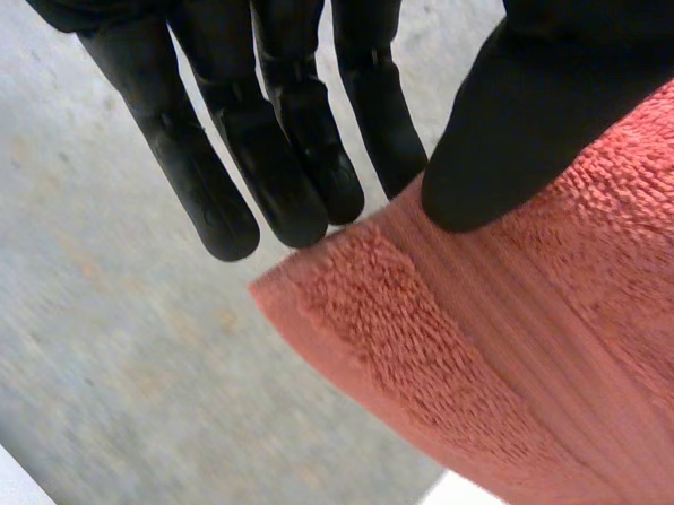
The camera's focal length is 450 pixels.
> What depth does the camera see the surface at [17, 247] at? Give it in millimetres. A rough figure will do. Return JSON.
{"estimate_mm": 622}
> Find the depth of the surface at [5, 147]. Give it in millimetres. A rough figure will do. Return JSON.
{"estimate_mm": 633}
> What's the camera's distance to the surface at [337, 432]? Give it in millimetres. A rough figure will do. Return JSON.
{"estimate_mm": 673}
> Need depth of the surface at [183, 376] from the camera. Give it in millimetres. A rough figure will do. Return JSON.
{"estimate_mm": 643}
